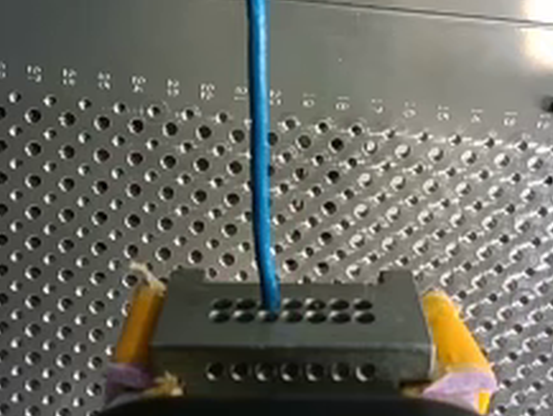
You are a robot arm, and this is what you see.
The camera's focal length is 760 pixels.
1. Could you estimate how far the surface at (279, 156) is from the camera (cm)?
about 46.0cm
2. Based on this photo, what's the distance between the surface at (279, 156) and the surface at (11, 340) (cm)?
about 21.2cm
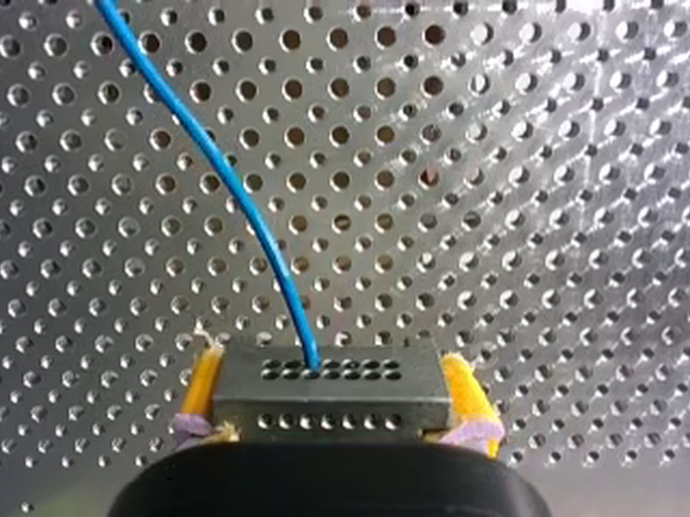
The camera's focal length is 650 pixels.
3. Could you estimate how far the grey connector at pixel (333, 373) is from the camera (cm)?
about 11.8cm
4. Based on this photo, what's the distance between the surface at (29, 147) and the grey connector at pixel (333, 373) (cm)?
about 23.7cm
